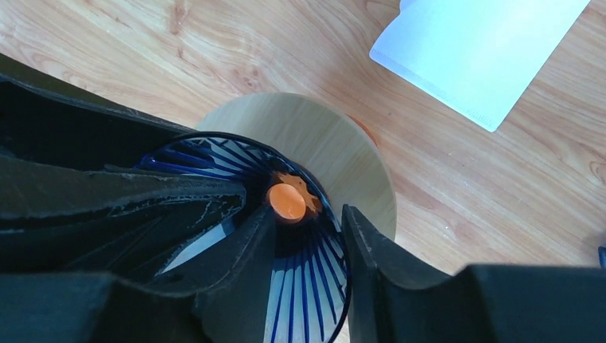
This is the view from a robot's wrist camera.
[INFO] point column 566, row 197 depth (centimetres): 26
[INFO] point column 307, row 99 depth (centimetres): 15
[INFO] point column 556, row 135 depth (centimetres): 25
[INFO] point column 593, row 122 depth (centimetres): 24
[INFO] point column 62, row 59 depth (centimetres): 36
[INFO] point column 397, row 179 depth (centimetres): 29
